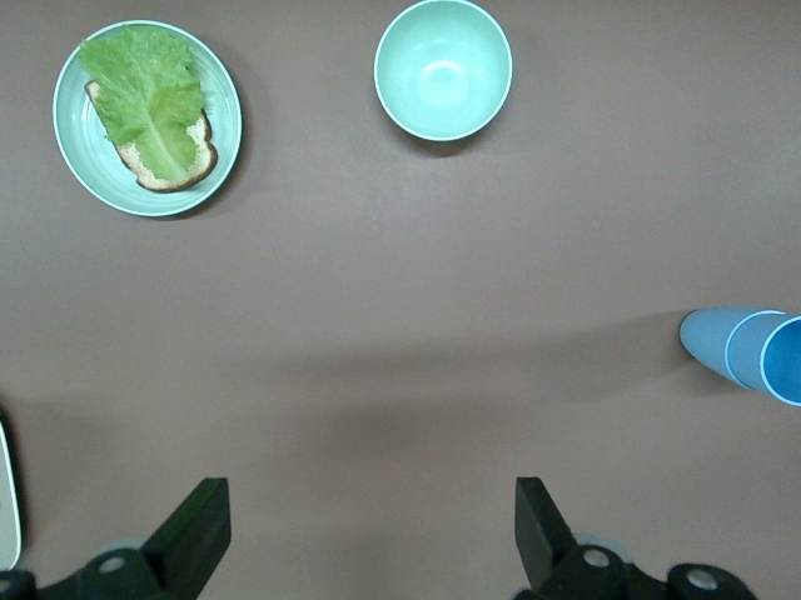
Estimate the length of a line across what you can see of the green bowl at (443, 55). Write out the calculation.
True span ≈ 13.6 cm
Edges: (374, 70), (511, 70)
Span in pixels = 511 - 374 = 137 px
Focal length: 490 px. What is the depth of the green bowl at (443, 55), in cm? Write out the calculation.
Depth = focal length × true span / span in pixels = 490 × 13.6 / 137 = 48.6 cm
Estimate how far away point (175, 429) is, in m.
0.575
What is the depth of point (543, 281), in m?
0.547
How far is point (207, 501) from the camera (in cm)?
13.4
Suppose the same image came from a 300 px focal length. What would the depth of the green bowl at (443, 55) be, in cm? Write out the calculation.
Depth = focal length × true span / span in pixels = 300 × 13.6 / 137 = 29.8 cm
